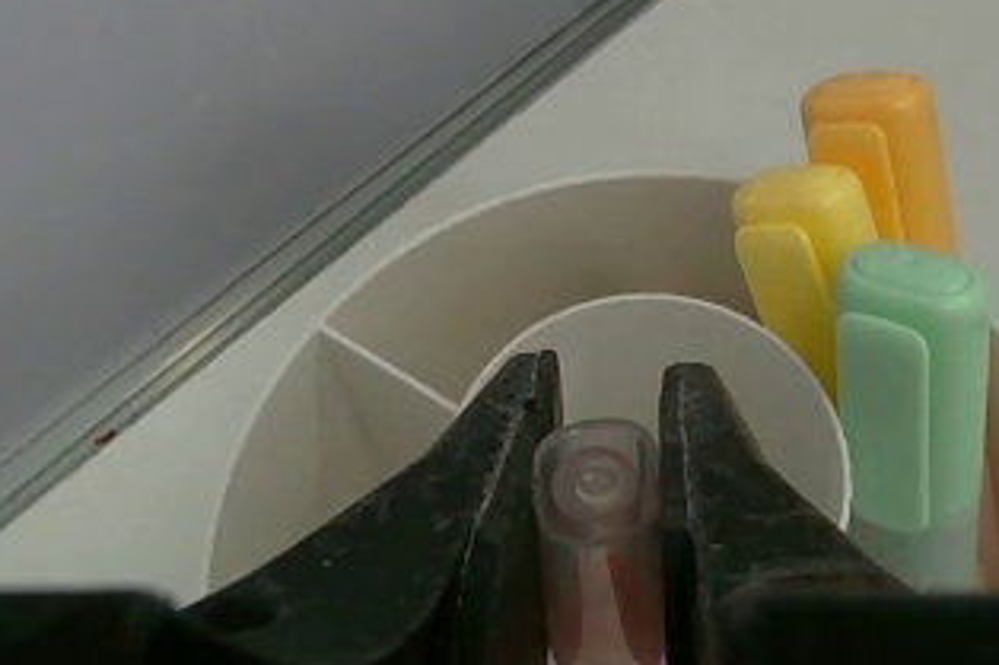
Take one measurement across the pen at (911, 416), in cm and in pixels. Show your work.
Physical size ≈ 2.1 cm
Opposite edges: (844, 416), (984, 416)
Apparent size = 984 − 844 = 140 px
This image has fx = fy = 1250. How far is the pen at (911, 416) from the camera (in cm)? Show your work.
Depth = focal length × physical size ÷ apparent size = 1250 × 2.1 ÷ 140 = 18.8 cm
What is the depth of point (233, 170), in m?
0.37
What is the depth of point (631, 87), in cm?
38.4
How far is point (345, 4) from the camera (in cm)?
36.3
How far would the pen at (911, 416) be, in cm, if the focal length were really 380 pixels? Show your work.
Depth = focal length × physical size ÷ apparent size = 380 × 2.1 ÷ 140 = 5.7 cm
